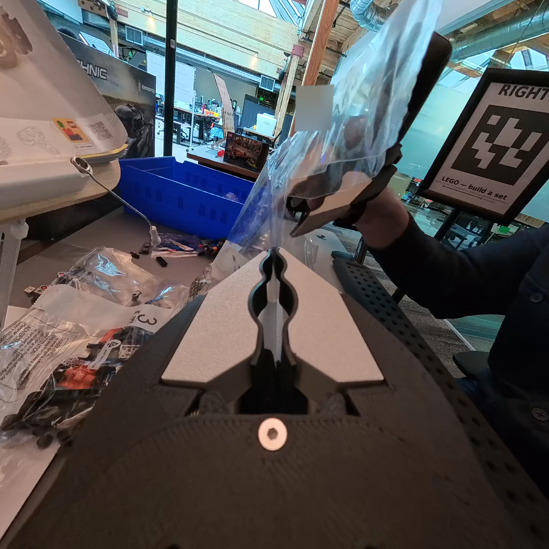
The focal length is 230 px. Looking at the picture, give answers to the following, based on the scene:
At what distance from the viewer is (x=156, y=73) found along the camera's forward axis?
169.57 inches

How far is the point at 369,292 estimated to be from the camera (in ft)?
1.492

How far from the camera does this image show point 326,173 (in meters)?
0.216

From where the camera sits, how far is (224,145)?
2138 mm

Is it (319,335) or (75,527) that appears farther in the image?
(319,335)

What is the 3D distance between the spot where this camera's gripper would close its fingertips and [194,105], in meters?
5.755

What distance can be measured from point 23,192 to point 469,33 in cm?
507.2

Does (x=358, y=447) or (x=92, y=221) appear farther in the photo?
(x=92, y=221)

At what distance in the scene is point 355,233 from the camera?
131.61 inches

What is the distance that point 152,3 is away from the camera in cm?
477.7

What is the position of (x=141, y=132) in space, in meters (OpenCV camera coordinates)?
(-0.308, -0.330, 0.536)

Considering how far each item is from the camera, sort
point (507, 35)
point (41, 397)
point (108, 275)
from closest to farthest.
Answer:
point (41, 397), point (108, 275), point (507, 35)

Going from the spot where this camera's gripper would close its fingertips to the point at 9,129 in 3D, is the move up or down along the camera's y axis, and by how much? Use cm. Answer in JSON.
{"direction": "up", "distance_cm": 6.7}

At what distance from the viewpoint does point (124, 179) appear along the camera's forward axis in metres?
0.453

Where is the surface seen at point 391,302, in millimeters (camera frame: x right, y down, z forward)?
(226, 54, 448)

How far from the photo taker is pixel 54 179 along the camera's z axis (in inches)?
5.34

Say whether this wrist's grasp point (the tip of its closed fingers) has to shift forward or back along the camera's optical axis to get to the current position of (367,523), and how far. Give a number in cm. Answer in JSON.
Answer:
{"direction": "back", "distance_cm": 11.3}

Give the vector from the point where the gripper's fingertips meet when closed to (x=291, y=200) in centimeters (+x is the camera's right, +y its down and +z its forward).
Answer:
(1.8, -6.5, 9.8)

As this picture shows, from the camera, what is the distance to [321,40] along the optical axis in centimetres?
309.6

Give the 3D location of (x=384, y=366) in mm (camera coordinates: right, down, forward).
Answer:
(32, 27, 67)

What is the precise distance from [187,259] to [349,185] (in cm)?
30.2

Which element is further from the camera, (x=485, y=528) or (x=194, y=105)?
(x=194, y=105)

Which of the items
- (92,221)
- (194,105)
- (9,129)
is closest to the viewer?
(9,129)

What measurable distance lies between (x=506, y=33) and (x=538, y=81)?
12.165ft

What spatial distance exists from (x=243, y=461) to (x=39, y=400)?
0.221 m

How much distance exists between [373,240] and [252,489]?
367 millimetres

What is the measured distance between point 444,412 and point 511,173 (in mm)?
820
